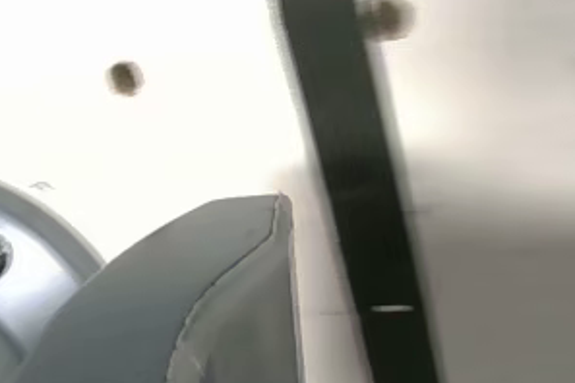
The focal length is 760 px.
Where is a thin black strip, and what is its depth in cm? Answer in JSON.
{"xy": [324, 41], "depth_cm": 16.5}
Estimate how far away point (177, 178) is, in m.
0.190
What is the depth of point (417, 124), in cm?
16.9
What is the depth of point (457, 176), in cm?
17.3
